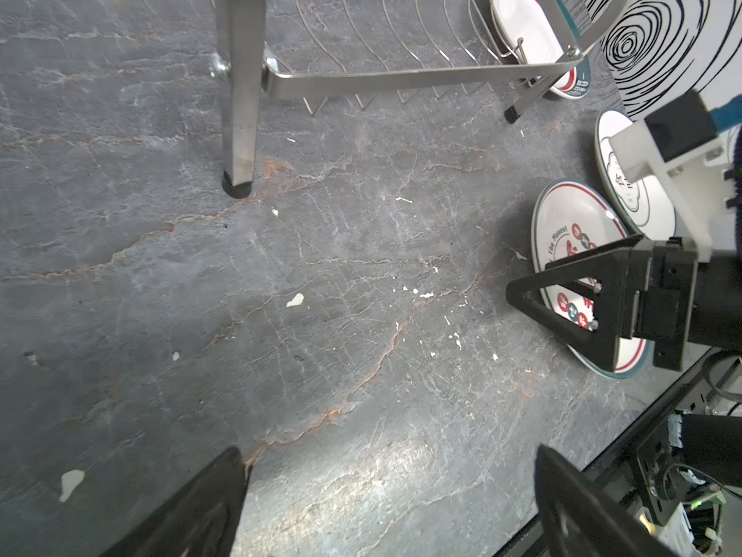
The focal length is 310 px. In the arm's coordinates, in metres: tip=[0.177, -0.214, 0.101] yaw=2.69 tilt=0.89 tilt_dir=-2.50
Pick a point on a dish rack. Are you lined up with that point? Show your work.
Dish rack: pixel (451, 51)
Spot straight below the gripper: (302, 427)
Gap right in the picture ≈ 0.132 m
Gap up in the picture ≈ 0.340 m
Picture right, in the arm's axes = (cos(yaw), sin(yaw)) = (cos(2.69), sin(2.69)) = (-0.900, 0.436)
Picture up, in the arm's axes = (-sin(yaw), cos(yaw)) = (-0.436, -0.900)
Move = gap right · picture right + gap up · picture up = 0.132 · (-0.900, 0.436) + 0.340 · (-0.436, -0.900) = (-0.267, -0.248) m
Target = tip + move = (0.177, -0.214) + (-0.267, -0.248) = (-0.090, -0.462) m
Length of the move = √((-0.267)² + (-0.248)²) = 0.364 m
Lined up (within 0.02 m)? 0.364 ≥ 0.02, so no
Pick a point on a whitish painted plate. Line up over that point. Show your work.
Whitish painted plate: pixel (578, 223)
Spot straight below the gripper: (302, 427)
Gap right in the picture ≈ 0.298 m
Gap up in the picture ≈ 0.185 m
Picture right, in the arm's axes = (cos(yaw), sin(yaw)) = (cos(2.69), sin(2.69)) = (-0.900, 0.436)
Picture up, in the arm's axes = (-sin(yaw), cos(yaw)) = (-0.436, -0.900)
Move = gap right · picture right + gap up · picture up = 0.298 · (-0.900, 0.436) + 0.185 · (-0.436, -0.900) = (-0.349, -0.037) m
Target = tip + move = (0.177, -0.214) + (-0.349, -0.037) = (-0.172, -0.251) m
Length of the move = √((-0.349)² + (-0.037)²) = 0.351 m
Lined up before the move (within 0.02 m)? 0.351 ≥ 0.02, so no
